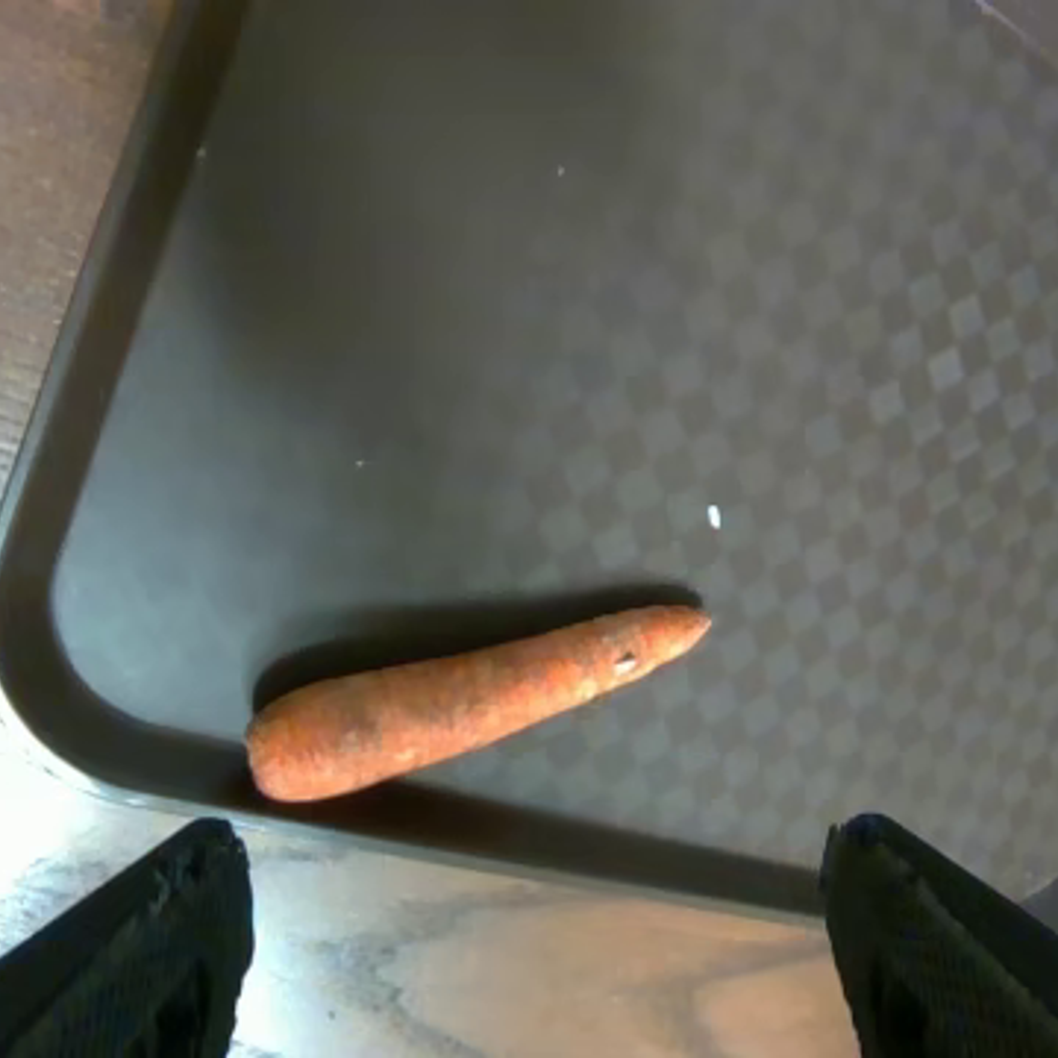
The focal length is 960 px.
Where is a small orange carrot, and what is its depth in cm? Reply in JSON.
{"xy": [462, 700], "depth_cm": 24.2}
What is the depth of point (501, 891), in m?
0.289
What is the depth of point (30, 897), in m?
0.240
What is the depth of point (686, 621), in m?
0.274
